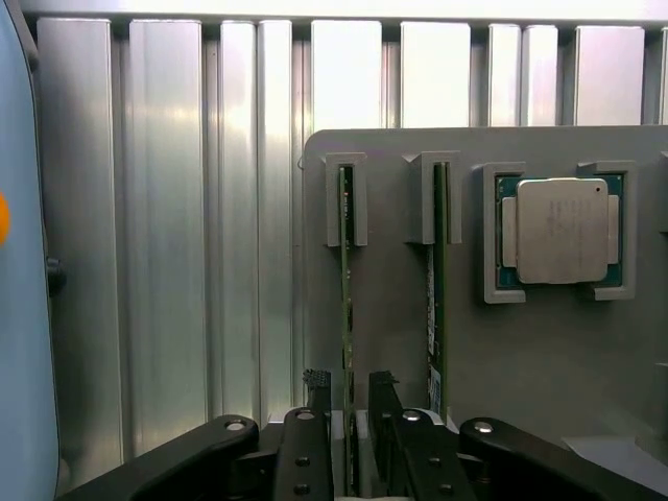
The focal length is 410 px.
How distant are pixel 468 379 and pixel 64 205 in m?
0.197

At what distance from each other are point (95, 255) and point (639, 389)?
25.5 cm

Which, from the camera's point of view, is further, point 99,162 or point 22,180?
point 99,162

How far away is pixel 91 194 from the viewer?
18.3 centimetres

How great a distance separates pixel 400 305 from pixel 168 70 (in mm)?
146

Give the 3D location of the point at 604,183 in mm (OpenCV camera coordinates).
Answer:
(111, -29, 166)

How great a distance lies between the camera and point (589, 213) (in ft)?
0.547

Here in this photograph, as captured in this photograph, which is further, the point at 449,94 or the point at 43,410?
the point at 449,94

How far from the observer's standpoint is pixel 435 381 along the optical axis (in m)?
0.168

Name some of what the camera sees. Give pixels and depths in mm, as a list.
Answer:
- silver processor (561, 230): 167 mm
- ram (347, 282): 161 mm

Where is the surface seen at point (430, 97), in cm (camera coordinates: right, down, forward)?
(4.4, -7.1, 18.3)

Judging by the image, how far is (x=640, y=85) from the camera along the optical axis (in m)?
0.186

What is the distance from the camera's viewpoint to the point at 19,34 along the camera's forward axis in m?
0.149

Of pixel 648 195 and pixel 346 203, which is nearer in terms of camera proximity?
pixel 346 203

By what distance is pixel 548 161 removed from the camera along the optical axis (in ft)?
0.590

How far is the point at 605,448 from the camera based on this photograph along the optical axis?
182mm

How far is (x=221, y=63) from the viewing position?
0.182 metres

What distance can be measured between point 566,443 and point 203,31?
249mm
